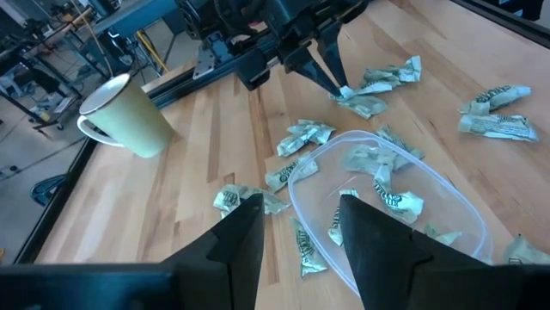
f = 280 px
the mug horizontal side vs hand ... Left.
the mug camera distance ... 41.0 centimetres.
